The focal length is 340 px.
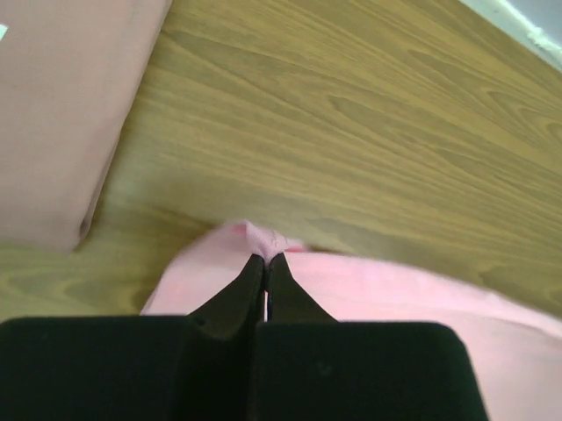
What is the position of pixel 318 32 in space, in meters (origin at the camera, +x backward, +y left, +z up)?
(-0.254, -0.026, 0.135)

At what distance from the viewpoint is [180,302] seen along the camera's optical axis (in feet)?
0.689

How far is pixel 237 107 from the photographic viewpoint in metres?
0.232

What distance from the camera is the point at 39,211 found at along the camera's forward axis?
165 mm

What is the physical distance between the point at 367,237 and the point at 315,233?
4.6cm

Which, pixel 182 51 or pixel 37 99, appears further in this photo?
pixel 182 51

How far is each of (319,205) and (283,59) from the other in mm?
108

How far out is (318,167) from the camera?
255 mm

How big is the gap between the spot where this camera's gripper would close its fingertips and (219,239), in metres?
0.086

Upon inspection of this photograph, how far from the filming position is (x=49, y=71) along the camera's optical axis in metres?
0.163

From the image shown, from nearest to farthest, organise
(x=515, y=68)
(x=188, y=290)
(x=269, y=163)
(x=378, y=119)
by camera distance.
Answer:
(x=188, y=290) < (x=269, y=163) < (x=378, y=119) < (x=515, y=68)

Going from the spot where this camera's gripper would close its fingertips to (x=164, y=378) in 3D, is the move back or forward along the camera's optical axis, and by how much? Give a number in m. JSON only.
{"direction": "back", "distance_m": 0.117}

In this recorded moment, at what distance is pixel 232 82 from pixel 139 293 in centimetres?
14.9

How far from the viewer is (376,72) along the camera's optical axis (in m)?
0.273

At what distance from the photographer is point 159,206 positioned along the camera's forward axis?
214 mm

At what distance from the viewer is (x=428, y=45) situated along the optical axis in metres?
0.293

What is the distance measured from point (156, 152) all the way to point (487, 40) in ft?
1.039

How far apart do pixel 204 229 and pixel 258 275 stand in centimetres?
12.2

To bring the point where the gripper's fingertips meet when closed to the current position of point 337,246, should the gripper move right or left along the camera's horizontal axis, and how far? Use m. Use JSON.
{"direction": "right", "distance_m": 0.048}

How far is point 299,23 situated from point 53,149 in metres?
0.183

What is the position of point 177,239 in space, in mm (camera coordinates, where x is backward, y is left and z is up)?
(-219, 67, -16)

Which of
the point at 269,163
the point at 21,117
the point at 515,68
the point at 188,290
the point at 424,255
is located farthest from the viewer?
the point at 515,68

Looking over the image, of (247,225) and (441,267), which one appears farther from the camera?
(441,267)

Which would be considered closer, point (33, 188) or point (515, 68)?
point (33, 188)

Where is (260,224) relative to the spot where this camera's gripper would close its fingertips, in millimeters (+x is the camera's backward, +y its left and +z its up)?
(-90, 10, 12)

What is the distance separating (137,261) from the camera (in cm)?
21.0

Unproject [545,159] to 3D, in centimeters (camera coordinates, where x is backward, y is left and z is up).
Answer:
(-35.4, -27.3, 5.8)
